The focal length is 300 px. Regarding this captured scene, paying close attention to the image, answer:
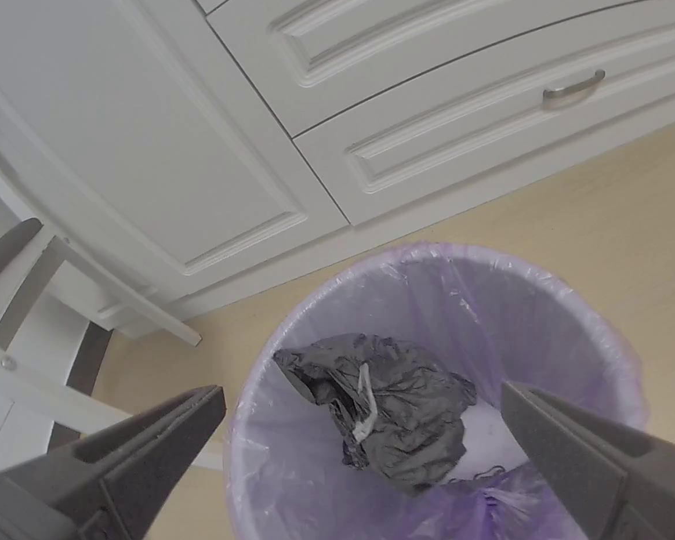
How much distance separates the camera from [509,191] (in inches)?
18.08

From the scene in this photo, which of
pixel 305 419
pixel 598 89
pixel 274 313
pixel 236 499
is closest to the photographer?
pixel 236 499

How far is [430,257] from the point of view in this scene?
188 millimetres

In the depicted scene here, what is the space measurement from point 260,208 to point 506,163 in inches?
15.72

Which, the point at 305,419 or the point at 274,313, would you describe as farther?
the point at 274,313

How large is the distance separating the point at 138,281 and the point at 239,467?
568 mm

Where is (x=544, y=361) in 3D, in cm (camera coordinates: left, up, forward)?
(-12.0, -5.6, 15.1)

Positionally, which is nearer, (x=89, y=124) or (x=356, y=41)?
(x=356, y=41)

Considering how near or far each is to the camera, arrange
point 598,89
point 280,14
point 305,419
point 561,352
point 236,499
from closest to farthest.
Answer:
point 561,352
point 236,499
point 305,419
point 280,14
point 598,89

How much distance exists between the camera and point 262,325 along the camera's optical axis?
58.6 cm

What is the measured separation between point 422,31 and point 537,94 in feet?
0.627

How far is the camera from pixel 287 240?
519 mm

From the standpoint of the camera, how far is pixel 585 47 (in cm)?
25.7

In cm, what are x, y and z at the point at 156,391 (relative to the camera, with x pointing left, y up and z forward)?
(43.6, -29.9, 64.9)

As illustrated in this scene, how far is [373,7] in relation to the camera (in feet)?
0.820

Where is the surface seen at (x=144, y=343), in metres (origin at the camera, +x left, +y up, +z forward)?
(0.556, -0.220, 0.784)

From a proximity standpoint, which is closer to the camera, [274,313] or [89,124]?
[89,124]

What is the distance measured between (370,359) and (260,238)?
0.404 m

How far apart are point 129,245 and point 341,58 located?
49.6cm

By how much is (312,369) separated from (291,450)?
88 mm

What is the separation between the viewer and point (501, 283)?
6.33 inches

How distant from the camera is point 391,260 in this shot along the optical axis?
0.202m

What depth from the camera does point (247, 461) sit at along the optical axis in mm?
176
